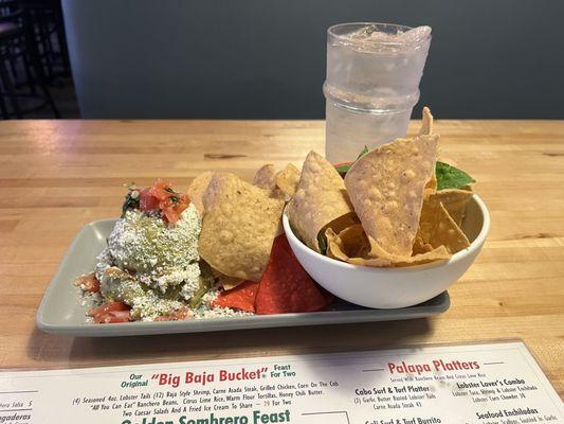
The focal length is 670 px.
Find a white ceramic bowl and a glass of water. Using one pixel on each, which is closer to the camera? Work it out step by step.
White ceramic bowl: pixel (395, 279), depth ≈ 45.8 cm
Glass of water: pixel (370, 85), depth ≈ 68.3 cm
Depths: 45.8 < 68.3
Answer: white ceramic bowl
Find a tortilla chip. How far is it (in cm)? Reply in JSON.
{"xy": [392, 192], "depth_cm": 48.7}
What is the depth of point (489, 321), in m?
0.53
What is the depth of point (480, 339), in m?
0.51
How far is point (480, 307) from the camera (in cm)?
54.1
